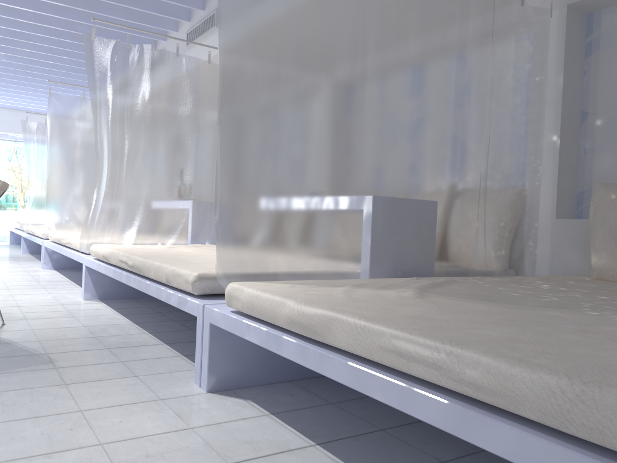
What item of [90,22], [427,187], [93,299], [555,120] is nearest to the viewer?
[427,187]

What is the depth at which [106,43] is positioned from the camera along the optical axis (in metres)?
3.78

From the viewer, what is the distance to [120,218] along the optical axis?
391 centimetres

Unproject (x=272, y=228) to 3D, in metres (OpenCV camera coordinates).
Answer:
(-0.14, -0.01, 2.05)

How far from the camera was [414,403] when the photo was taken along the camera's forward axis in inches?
40.6

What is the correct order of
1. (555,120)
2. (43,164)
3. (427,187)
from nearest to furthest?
1. (427,187)
2. (555,120)
3. (43,164)

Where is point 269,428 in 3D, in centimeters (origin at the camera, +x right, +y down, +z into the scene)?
(-12, 58, 158)

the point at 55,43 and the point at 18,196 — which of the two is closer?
the point at 55,43

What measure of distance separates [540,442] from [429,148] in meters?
1.87

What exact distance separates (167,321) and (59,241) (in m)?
2.30

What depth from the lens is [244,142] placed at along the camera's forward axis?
2.00 meters

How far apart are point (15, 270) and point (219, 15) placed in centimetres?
445

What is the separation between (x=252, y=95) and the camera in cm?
200

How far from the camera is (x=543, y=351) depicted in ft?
3.14

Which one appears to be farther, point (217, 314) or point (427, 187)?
point (427, 187)

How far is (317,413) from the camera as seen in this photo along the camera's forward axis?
172 cm

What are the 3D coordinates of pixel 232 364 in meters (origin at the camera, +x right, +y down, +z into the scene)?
(-0.27, 0.48, 1.92)

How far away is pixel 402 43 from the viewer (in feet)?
7.75

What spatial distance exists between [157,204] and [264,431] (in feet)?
9.19

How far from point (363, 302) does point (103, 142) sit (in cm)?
302

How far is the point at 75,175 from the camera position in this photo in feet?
18.9

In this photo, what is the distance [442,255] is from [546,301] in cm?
99

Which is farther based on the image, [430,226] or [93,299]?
[93,299]
